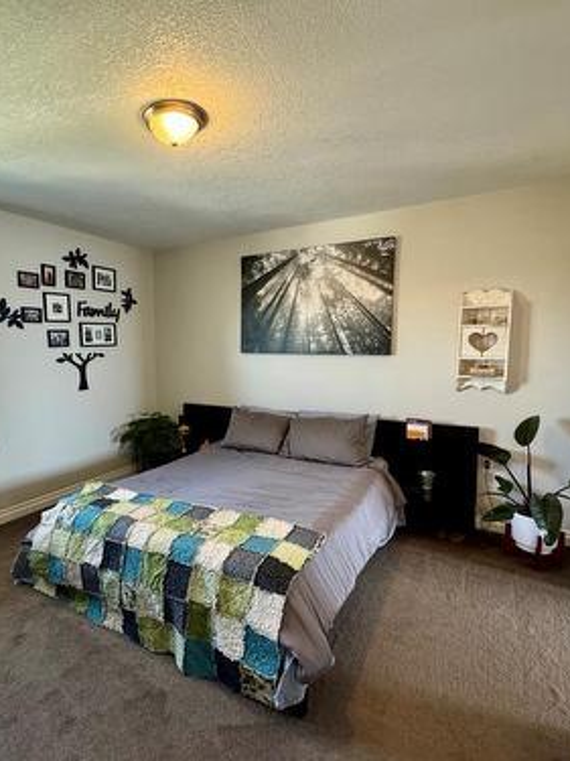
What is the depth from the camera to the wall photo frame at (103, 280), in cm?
389.3
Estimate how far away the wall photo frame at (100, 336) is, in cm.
388.4
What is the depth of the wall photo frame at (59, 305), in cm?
350.4
